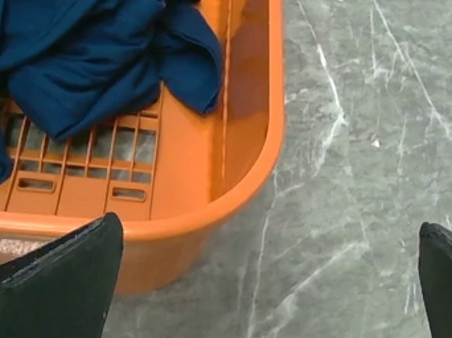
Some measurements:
Name the horizontal side of the cloth at column 69, row 12, as seen in the picture, where the gripper is. Right.
which way does the cloth at column 69, row 12 need to move to get to the basket at column 172, row 168? left or right? Right.
in the photo, does the basket at column 172, row 168 have to go down or up to get to the cloth at column 69, row 12? Up.
Hey, if I nudge the gripper 8 centimeters forward, are the fingertips going to end up short of the basket at column 172, row 168? Yes.
